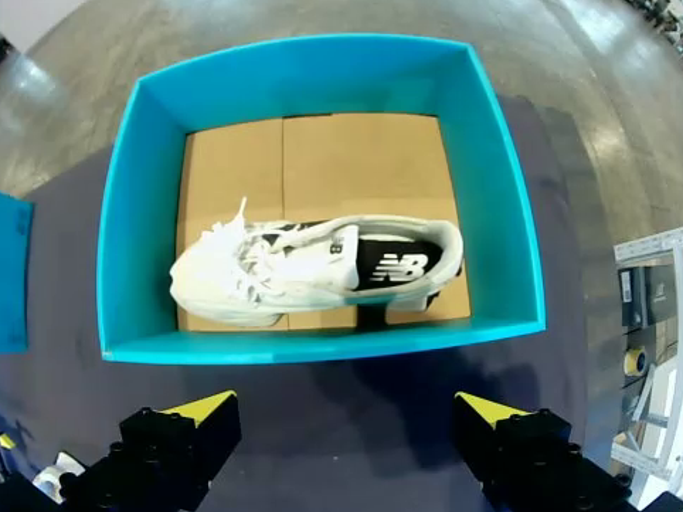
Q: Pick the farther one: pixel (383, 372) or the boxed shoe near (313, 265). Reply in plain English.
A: Between pixel (383, 372) and the boxed shoe near (313, 265), the one lying at greater depth is pixel (383, 372).
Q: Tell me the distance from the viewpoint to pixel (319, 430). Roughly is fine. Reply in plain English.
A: Along the camera's viewing axis, pixel (319, 430) is 0.30 m out.
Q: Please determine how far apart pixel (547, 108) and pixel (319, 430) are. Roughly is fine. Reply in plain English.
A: The segment joining pixel (547, 108) and pixel (319, 430) has a length of 0.62 m.
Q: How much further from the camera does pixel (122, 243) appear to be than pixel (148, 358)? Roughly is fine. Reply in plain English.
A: Pixel (122, 243) sits deeper in the scene than pixel (148, 358), by 0.05 m.
